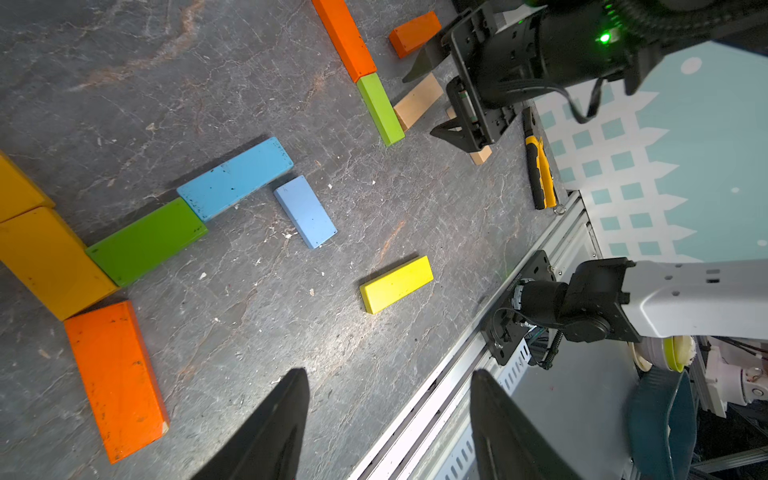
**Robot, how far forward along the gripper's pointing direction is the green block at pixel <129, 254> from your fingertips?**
9.1 centimeters

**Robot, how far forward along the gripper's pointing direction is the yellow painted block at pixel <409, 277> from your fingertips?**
18.3 centimeters

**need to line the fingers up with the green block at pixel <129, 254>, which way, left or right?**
left

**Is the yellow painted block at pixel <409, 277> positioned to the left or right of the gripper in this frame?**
right

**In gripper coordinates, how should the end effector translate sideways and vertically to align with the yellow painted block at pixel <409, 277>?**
2.5 centimeters right, then 8.8 centimeters down

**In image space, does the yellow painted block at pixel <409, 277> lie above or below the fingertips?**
above

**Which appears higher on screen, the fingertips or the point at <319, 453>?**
the fingertips

